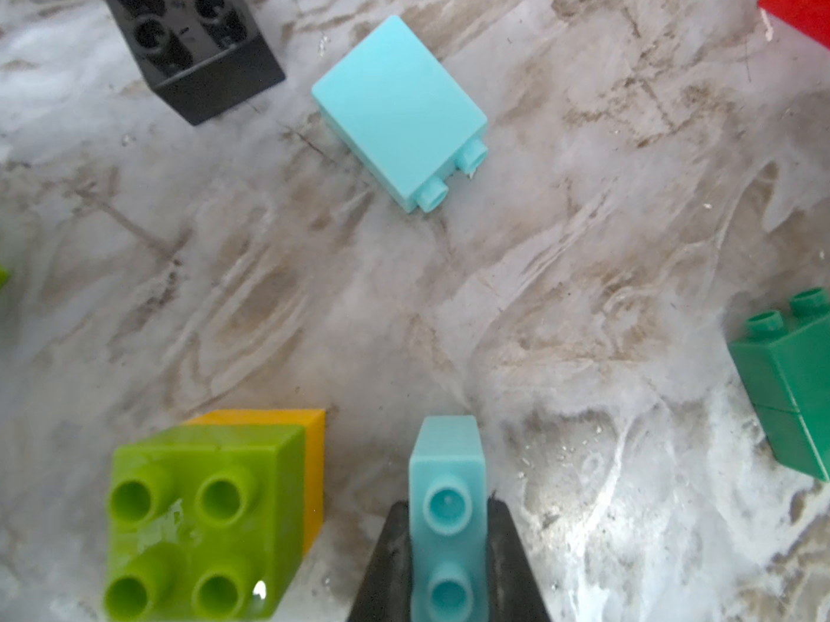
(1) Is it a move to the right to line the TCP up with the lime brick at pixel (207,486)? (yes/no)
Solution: no
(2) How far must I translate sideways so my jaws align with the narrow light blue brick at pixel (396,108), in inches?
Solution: left by 0.6 in
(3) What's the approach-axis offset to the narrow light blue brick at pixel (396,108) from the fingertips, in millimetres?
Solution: 55 mm
